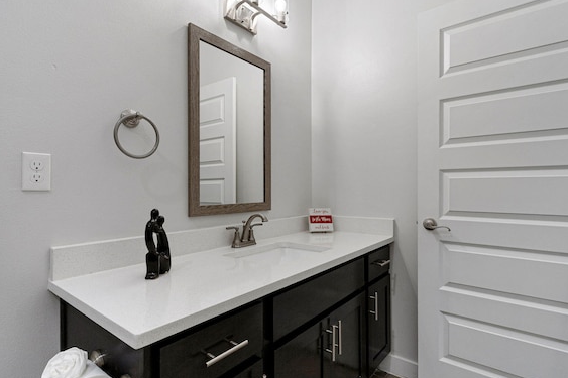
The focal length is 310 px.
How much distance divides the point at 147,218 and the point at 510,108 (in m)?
1.68

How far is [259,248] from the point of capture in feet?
5.15

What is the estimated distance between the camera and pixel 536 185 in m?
1.37

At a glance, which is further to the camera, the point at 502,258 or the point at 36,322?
the point at 502,258

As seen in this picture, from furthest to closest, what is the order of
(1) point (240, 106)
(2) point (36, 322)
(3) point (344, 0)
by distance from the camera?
(3) point (344, 0), (1) point (240, 106), (2) point (36, 322)

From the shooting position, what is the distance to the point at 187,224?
1.39 metres

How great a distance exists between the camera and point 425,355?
1.65 m

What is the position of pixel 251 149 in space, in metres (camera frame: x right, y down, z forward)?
(-0.19, -0.22, 1.75)

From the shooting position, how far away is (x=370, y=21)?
201cm

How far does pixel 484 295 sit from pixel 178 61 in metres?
1.81

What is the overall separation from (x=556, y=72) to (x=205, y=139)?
1.56m

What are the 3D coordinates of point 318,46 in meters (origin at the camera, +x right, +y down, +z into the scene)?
(0.25, -1.03, 2.24)

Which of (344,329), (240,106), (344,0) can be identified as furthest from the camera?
(344,0)

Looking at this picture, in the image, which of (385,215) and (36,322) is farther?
(385,215)

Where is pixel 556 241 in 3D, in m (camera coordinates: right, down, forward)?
(1.17, 0.23, 1.32)

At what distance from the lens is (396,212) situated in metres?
1.89

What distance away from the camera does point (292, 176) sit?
2.07 metres

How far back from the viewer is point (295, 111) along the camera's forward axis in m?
2.11

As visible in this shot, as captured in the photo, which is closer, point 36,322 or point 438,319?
point 36,322

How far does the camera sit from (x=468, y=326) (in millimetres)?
1531

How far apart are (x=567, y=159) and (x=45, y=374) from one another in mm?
1914

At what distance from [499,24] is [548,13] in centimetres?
17

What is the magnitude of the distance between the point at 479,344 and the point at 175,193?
163 centimetres
